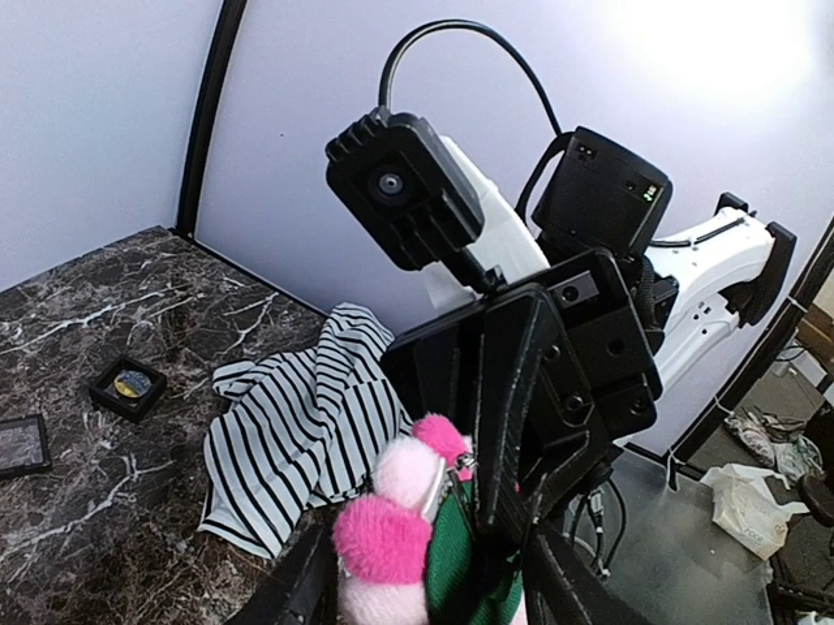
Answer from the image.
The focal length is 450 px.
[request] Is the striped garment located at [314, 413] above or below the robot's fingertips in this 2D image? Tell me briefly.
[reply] The striped garment located at [314, 413] appears above the robot's fingertips in the 2D image.
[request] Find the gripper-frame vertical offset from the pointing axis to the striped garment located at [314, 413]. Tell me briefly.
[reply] Shift 218 millimeters down.
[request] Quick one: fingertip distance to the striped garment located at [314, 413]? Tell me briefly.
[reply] The gap is 416 millimeters.
